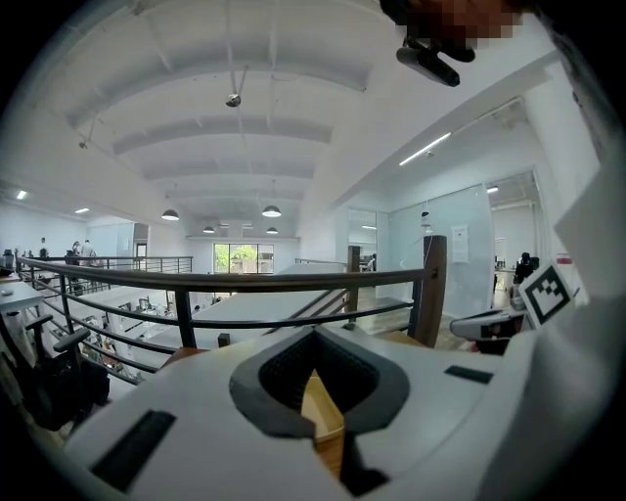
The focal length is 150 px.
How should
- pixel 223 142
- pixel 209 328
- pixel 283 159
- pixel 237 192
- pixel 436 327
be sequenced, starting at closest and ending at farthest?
pixel 209 328 → pixel 436 327 → pixel 223 142 → pixel 283 159 → pixel 237 192

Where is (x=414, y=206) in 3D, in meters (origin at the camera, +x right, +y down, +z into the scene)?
(2.620, -1.200, 3.304)

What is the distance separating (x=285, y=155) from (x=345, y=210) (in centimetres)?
235.1

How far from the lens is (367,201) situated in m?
3.915

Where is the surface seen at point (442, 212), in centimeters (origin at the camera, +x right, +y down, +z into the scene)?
(281.5, -88.0, 255.0)

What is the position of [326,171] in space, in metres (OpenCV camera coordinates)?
(0.341, -2.099, 3.514)

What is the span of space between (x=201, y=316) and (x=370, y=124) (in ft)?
12.503

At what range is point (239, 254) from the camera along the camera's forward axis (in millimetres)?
5404

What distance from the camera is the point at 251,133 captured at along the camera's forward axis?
2753mm

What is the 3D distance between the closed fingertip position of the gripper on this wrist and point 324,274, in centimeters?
61.5

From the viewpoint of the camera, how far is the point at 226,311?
6.520 ft

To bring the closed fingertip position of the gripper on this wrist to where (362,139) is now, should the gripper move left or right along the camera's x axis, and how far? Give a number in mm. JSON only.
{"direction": "right", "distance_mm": 751}

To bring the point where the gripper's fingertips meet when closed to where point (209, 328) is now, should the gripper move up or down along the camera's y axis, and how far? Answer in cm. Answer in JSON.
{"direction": "down", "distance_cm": 31.1}

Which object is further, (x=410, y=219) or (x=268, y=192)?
(x=268, y=192)

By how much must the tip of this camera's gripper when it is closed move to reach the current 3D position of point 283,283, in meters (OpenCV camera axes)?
(-0.141, 0.081, 0.536)

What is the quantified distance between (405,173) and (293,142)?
300.7cm

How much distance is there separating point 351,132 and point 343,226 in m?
2.160

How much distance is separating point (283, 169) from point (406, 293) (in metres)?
5.162

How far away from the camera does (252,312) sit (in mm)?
2093

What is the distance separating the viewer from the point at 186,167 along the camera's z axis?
3.394 meters

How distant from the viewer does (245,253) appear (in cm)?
546.6

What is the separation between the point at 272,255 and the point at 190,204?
4251 mm

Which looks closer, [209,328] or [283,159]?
[209,328]

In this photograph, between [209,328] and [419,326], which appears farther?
[419,326]

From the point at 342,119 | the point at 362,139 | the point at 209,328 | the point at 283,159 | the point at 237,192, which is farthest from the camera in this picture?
the point at 237,192

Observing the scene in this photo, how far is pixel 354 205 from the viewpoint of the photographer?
386.8 cm

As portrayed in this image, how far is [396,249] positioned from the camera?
3.909m
